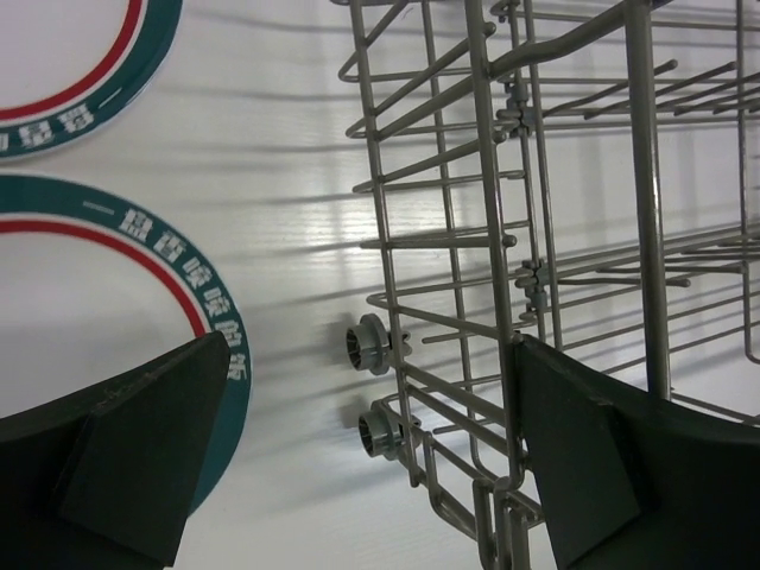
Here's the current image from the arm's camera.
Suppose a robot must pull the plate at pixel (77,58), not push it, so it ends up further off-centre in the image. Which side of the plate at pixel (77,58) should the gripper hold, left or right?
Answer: left
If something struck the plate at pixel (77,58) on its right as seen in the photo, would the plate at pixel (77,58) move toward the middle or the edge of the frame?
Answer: the edge
